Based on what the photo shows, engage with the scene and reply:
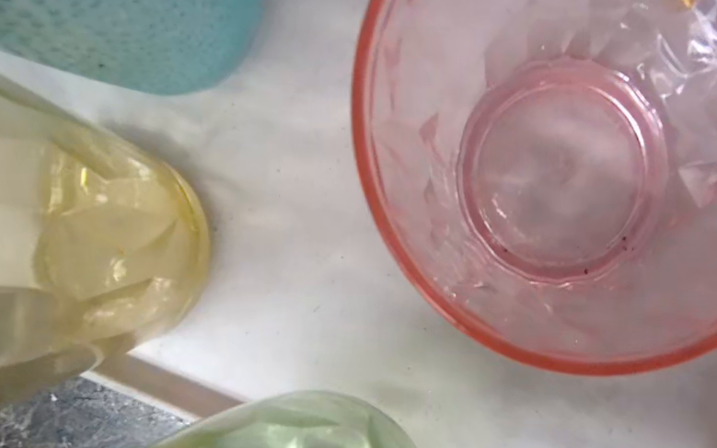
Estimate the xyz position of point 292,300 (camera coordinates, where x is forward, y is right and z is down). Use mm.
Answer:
(204, -20, 24)

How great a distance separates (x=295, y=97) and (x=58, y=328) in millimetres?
95

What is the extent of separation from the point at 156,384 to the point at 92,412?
0.092 ft

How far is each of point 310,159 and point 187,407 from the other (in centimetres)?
8.5

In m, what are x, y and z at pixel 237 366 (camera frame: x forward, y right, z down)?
(0.208, -0.038, 0.045)

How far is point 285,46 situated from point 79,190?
0.079 meters

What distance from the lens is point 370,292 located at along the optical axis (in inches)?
7.81

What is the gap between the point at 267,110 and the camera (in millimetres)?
209

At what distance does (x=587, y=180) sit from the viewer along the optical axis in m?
0.184

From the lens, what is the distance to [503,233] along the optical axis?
18.9 cm

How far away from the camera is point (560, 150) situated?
0.186 metres

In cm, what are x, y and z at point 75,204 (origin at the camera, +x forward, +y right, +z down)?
(15.5, -6.2, -0.3)

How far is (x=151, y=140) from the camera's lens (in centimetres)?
21.8

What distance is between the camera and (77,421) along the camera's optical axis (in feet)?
0.733

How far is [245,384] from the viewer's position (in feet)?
0.679

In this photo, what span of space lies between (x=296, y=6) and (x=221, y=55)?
0.029 metres

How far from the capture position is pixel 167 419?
216 mm
